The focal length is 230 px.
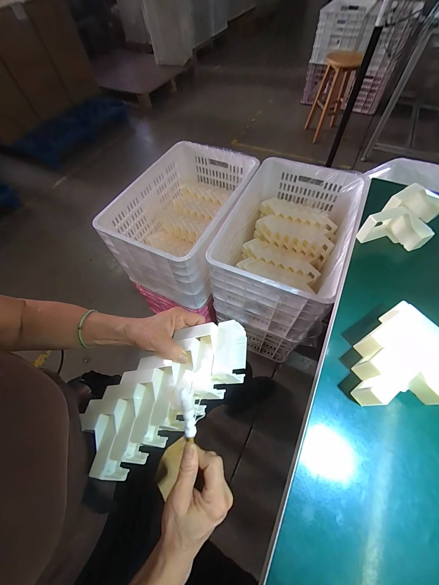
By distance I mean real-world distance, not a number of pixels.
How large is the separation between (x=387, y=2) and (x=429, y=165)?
778mm

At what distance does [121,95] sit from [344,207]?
2368 mm

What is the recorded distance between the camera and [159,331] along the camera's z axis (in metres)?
0.328

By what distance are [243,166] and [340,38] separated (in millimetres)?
1972

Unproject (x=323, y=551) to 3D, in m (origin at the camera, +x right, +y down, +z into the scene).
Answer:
(0.113, 0.282, 0.251)

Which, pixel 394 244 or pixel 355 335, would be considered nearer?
pixel 355 335

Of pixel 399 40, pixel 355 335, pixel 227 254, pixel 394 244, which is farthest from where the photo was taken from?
pixel 399 40

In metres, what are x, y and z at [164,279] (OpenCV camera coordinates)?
(-0.186, -0.045, 0.782)

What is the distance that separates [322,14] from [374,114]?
2.820 feet

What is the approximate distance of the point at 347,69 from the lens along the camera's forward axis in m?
1.584

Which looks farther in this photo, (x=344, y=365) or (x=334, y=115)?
(x=334, y=115)

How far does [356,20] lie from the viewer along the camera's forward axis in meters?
1.732

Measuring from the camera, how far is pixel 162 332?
325mm

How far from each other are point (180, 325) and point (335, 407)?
0.245 metres

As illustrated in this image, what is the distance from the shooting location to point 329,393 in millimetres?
326

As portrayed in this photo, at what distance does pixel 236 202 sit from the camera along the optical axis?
0.730m

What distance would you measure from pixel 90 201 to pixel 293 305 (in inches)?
71.82

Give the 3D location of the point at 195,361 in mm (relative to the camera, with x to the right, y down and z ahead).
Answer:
(-34, 94, 317)

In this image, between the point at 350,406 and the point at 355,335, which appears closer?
the point at 350,406

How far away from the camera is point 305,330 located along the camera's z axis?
728 mm

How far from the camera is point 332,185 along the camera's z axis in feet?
2.735

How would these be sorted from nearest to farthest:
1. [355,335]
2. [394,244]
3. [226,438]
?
1. [355,335]
2. [394,244]
3. [226,438]

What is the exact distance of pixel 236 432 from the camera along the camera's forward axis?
900mm
